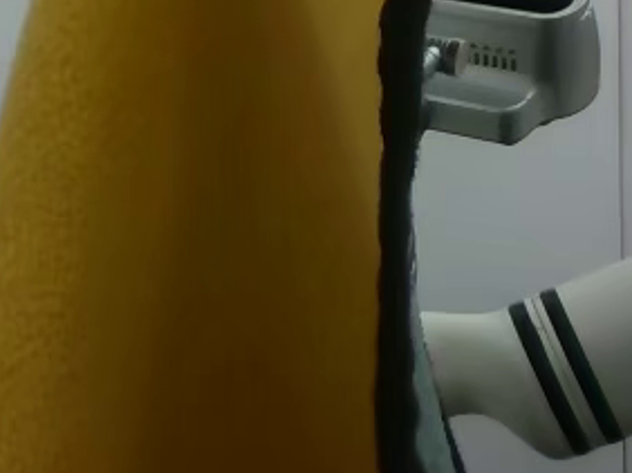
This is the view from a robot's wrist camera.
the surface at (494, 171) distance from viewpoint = 117 cm
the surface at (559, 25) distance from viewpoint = 39 cm
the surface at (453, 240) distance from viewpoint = 117 cm
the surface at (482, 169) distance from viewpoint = 117 cm
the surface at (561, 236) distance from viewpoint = 116 cm
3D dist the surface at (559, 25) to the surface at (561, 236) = 79 cm
